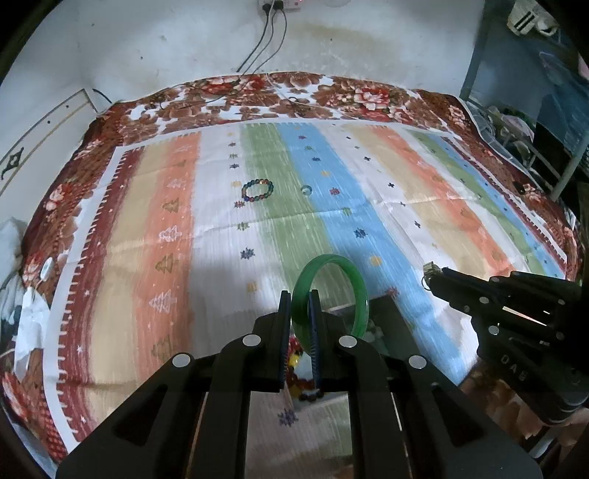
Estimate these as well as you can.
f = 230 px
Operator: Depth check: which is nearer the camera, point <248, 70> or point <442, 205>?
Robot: Point <442, 205>
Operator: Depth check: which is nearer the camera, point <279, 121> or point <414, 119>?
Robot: Point <279, 121>
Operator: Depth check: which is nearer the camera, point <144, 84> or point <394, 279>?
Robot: Point <394, 279>
